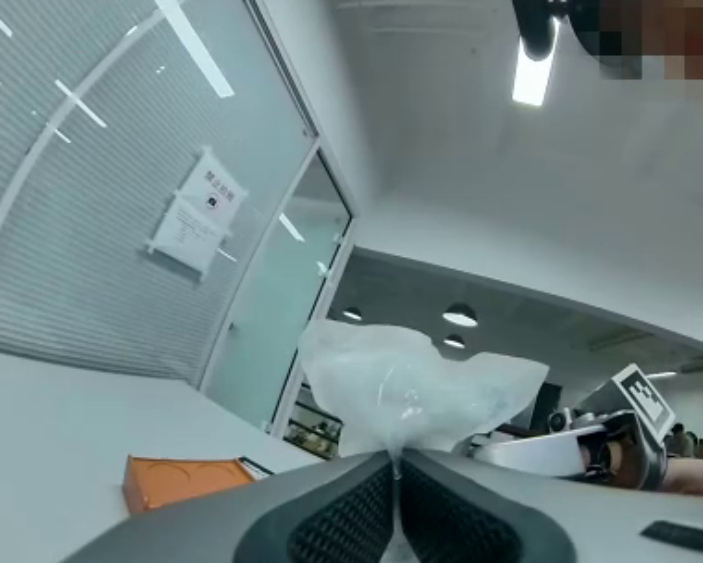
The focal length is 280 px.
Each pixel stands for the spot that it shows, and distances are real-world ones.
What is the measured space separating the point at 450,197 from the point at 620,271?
1737mm

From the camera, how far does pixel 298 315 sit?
2281mm

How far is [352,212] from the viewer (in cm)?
258.1

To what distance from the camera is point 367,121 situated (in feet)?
7.455

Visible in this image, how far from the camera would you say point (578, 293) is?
185.2cm

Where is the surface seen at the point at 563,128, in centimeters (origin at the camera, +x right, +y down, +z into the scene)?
(193.1, -150.9, 202.8)

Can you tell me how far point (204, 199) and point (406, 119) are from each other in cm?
239.5

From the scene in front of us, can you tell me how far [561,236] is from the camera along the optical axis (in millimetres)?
2076

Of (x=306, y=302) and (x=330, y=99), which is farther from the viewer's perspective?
(x=306, y=302)

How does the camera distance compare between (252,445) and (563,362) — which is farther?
(563,362)

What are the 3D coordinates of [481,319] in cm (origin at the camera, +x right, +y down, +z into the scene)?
(273.1, 78.3, 541.4)

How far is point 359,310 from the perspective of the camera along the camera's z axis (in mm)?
5856

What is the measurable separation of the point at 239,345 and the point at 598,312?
2783 millimetres

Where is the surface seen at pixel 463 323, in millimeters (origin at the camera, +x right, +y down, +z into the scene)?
(1607, 594, 3776)

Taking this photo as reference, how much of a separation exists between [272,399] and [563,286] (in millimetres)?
2598

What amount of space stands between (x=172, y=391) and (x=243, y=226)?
0.859m

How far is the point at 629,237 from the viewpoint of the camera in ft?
6.036

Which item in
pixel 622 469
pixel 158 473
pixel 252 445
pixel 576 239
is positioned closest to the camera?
pixel 622 469

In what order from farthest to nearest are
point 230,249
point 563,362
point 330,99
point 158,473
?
point 563,362 > point 330,99 > point 230,249 > point 158,473

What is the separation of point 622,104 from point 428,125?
1873mm

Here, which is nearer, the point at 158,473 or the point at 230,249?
the point at 158,473

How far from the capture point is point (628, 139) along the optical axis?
5.592 ft

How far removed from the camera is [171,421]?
765mm
